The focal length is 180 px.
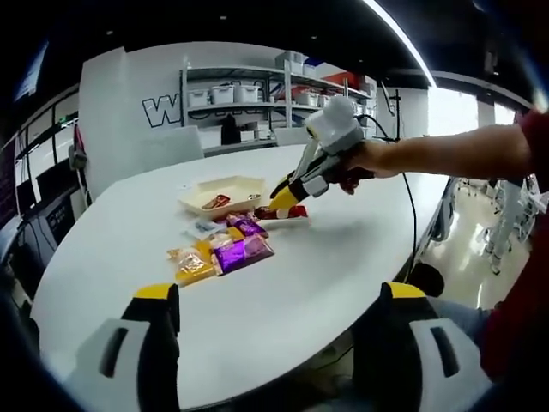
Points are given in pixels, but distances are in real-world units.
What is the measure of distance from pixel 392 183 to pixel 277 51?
3.527 m

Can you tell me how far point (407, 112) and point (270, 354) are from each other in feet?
19.681

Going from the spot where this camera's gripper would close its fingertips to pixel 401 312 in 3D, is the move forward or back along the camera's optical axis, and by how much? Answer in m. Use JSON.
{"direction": "back", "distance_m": 0.062}

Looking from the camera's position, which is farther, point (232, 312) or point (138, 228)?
point (138, 228)

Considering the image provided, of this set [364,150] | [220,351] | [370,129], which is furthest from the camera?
[370,129]

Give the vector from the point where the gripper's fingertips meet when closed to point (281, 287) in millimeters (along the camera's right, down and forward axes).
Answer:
(7, 45, 76)

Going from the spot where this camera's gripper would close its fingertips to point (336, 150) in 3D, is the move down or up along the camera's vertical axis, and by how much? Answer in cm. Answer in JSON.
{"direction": "up", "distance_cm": 12.8}

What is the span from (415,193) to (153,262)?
0.679 metres

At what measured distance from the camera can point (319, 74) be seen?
3091 millimetres

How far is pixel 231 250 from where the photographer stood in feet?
0.786

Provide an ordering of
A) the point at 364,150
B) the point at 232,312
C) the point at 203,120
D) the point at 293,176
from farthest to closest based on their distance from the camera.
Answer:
the point at 203,120, the point at 293,176, the point at 364,150, the point at 232,312

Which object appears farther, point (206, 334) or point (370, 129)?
point (370, 129)

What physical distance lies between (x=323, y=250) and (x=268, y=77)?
320.6cm

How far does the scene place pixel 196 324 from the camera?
147mm

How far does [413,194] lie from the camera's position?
44.4 cm

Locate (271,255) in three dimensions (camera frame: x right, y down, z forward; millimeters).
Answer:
(-9, 70, 254)

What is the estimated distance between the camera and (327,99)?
2.862 m

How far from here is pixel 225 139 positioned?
2464 mm

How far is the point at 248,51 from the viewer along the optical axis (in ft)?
7.444

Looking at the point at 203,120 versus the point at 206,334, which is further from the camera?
the point at 203,120

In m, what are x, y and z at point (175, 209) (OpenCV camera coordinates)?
(-0.259, 0.007, 0.406)

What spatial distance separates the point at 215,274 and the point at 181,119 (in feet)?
8.911

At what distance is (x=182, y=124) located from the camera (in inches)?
86.08

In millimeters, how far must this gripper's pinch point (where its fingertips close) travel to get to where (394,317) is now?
86

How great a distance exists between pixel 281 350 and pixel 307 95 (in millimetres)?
3287

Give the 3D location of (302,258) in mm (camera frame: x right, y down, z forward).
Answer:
(34, 74, 245)

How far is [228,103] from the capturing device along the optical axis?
6.397ft
